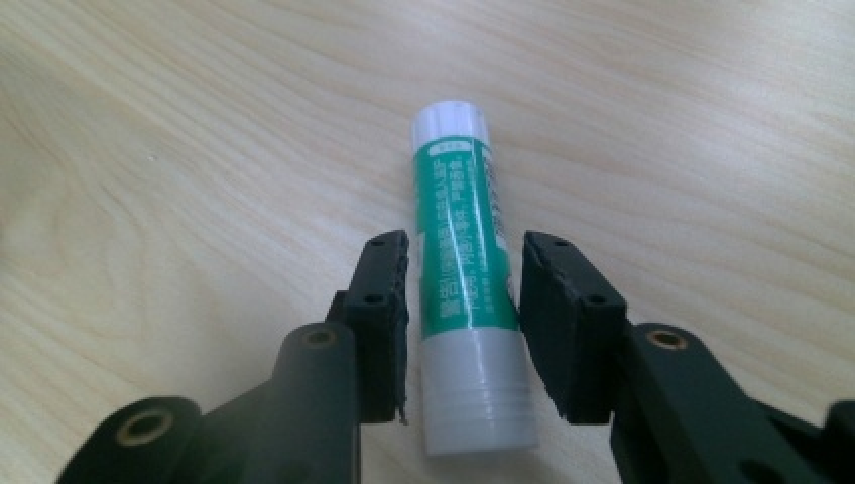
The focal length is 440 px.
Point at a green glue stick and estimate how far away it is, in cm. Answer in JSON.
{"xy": [476, 400], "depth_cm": 8.0}
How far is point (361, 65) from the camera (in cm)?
17.6
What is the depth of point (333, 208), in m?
0.146
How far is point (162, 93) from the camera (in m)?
0.172
